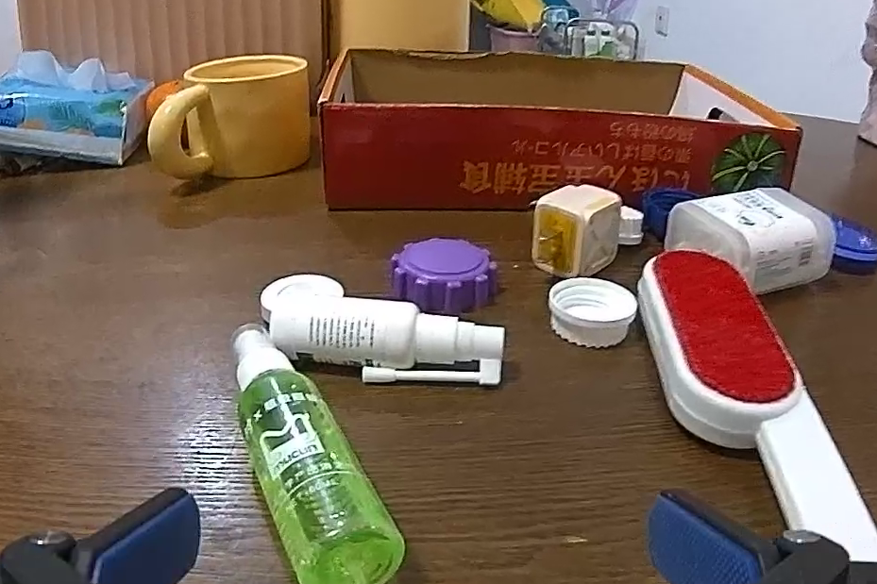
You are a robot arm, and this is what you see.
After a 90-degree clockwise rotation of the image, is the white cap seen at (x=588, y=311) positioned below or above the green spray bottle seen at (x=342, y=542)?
below
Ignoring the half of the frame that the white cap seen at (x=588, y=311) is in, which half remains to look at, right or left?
left
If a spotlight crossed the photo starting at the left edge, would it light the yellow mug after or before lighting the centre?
before
